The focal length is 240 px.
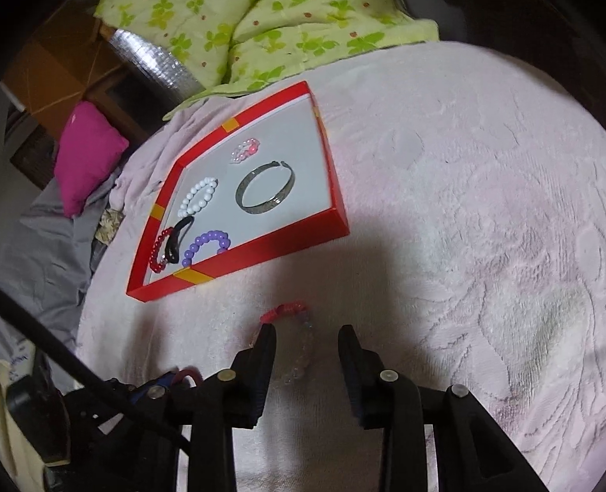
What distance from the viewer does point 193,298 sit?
8.27 inches

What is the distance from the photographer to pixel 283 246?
16.9 cm

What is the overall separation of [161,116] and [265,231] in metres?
1.02

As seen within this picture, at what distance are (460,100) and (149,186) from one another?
0.65 m

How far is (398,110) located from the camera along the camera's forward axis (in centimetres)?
21.5

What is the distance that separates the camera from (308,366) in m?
0.13

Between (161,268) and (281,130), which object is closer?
(161,268)

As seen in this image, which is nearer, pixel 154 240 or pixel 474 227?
pixel 474 227

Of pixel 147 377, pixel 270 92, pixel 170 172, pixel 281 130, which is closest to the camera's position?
pixel 147 377

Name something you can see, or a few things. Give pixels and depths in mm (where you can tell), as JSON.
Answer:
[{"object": "pale blanket", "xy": [456, 188], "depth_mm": 145}, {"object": "clear beaded bracelet", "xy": [301, 360]}]

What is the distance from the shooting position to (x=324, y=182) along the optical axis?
19.6 cm

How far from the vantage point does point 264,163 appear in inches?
9.95

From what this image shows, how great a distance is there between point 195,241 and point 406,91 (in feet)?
0.99

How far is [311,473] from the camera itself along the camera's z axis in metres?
0.09

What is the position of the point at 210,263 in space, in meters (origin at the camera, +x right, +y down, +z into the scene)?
(-0.073, 0.013, 0.178)

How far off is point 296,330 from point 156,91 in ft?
3.70

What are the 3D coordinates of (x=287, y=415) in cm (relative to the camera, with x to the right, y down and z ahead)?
(-0.9, 10.2, 11.8)

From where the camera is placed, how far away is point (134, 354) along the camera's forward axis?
22.2 centimetres
